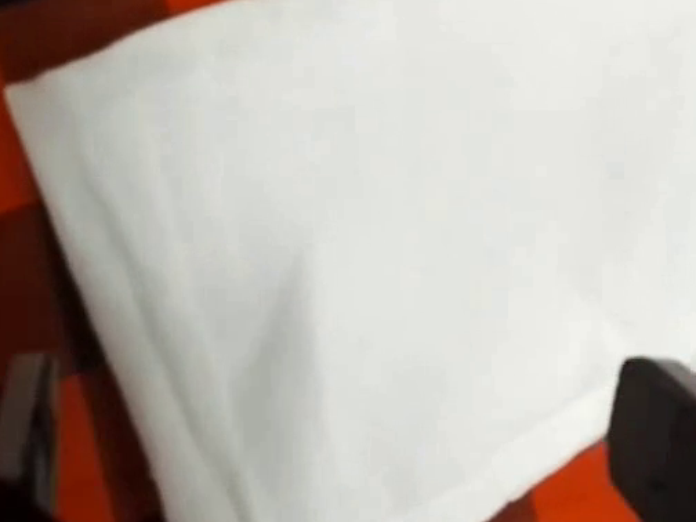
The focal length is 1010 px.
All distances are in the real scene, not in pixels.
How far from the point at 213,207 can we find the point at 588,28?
11.5cm

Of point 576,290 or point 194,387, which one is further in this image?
point 576,290

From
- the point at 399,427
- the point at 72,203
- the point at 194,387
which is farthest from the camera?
the point at 399,427

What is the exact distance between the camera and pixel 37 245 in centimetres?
20.6

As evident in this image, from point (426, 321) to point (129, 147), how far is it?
90 mm

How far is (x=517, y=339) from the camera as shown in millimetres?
277

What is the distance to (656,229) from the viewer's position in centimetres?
30.1

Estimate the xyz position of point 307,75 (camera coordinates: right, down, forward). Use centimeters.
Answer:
(-1.0, -4.2, 23.5)

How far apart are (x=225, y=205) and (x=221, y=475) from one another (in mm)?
63

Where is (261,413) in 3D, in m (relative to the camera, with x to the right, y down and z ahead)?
(-0.020, 0.036, 0.237)

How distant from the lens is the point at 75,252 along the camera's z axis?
20.9cm

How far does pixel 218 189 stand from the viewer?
0.741 feet

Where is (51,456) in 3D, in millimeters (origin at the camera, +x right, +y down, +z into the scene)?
(-39, 26, 131)

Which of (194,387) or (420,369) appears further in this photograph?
(420,369)

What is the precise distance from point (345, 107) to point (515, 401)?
9.3cm

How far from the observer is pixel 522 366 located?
27.9 cm

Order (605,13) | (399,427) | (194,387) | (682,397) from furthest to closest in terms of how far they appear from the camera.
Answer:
(605,13) → (399,427) → (194,387) → (682,397)

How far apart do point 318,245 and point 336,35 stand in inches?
1.91

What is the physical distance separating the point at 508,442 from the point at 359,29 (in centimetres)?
11.5

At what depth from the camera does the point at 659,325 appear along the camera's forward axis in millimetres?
306

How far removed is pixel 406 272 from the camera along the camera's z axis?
25.6 centimetres

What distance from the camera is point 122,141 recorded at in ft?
0.693

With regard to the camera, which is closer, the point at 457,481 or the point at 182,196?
the point at 182,196
